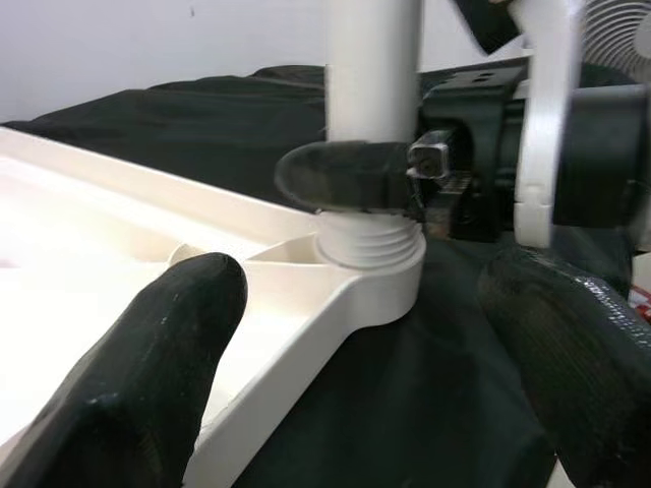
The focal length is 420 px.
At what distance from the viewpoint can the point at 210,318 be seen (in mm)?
77

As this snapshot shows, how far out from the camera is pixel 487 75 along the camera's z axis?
145 mm

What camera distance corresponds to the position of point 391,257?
18.5 cm

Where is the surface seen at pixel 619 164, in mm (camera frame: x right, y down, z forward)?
(82, -22, 117)

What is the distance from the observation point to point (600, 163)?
0.118m

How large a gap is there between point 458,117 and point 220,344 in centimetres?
10.2

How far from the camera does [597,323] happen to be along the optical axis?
6.5cm

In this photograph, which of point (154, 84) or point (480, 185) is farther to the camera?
point (154, 84)

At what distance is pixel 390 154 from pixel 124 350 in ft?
0.365

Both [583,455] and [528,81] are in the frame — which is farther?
[528,81]

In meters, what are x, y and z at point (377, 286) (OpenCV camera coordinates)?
(0.022, 0.020, 0.191)

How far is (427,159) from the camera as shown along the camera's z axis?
0.432 ft

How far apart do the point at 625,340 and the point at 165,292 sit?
74 millimetres

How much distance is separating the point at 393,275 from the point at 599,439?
0.420ft

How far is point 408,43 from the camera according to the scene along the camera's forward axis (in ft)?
0.491

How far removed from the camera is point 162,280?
8.1cm

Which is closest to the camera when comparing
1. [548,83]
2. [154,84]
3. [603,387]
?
[603,387]

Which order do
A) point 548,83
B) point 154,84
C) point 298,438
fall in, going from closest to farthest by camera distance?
point 548,83, point 298,438, point 154,84

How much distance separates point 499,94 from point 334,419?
0.138 metres

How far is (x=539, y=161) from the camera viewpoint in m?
0.118

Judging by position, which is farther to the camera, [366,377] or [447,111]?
[366,377]

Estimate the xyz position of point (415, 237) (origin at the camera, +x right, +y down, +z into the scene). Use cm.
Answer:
(3.9, -0.2, 19.0)
